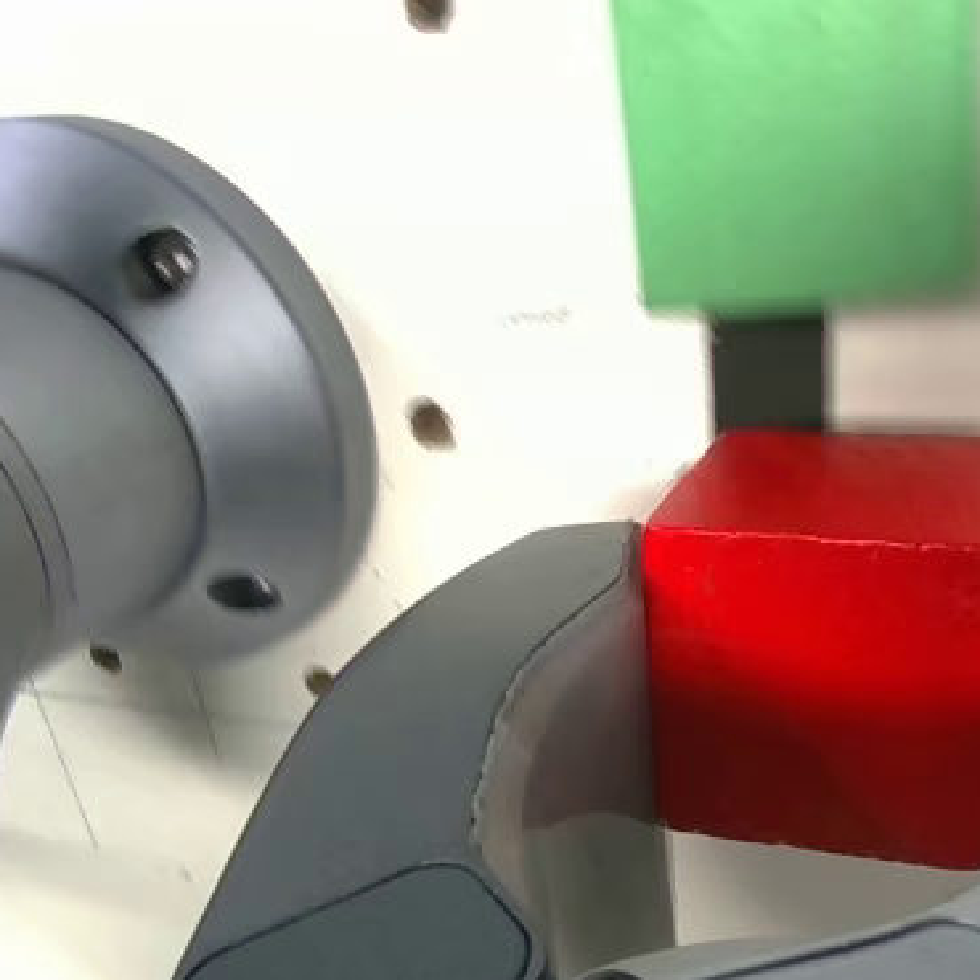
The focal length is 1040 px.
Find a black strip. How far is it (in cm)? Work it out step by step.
Location: (772, 377)
Edges: (710, 375), (827, 370)
Span in the image = √((827 - 710)² + (375 - 370)²) = 117 px
Actual span ≈ 1.9 cm
Depth = focal length × actual span / span in the image = 1040 × 1.9 / 117 = 16.9 cm
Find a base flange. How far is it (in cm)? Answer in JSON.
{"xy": [123, 430], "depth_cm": 16.3}
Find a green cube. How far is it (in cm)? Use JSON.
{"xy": [798, 147], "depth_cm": 11.3}
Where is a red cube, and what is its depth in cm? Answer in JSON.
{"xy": [838, 644], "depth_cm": 10.9}
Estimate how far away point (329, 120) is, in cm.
16.7
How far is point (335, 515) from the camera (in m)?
0.190
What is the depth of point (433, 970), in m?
0.068
